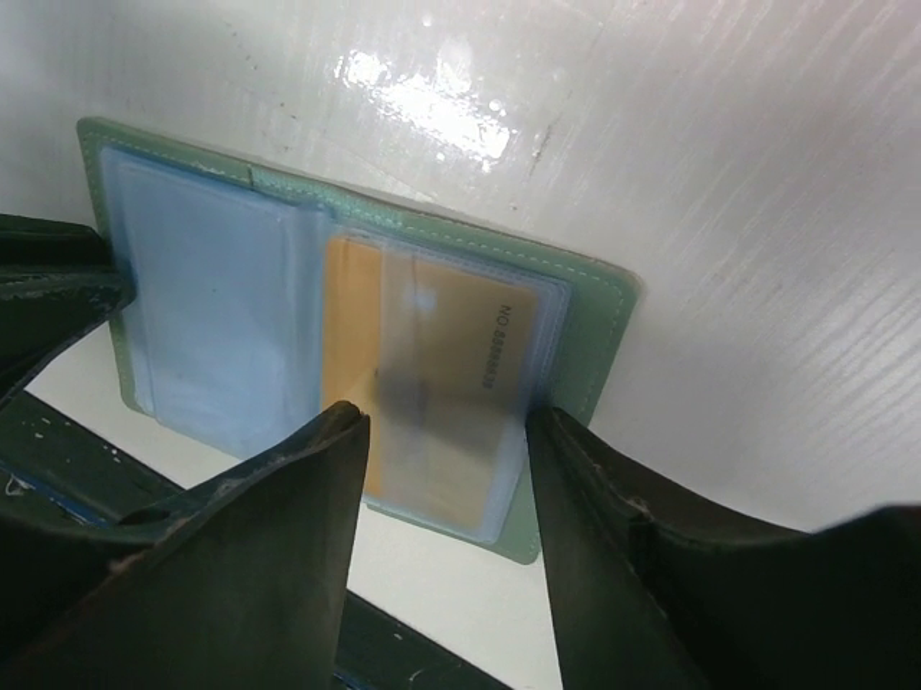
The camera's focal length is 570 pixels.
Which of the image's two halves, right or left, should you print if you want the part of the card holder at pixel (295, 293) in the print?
left
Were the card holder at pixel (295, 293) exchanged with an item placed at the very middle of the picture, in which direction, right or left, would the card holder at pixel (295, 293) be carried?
right
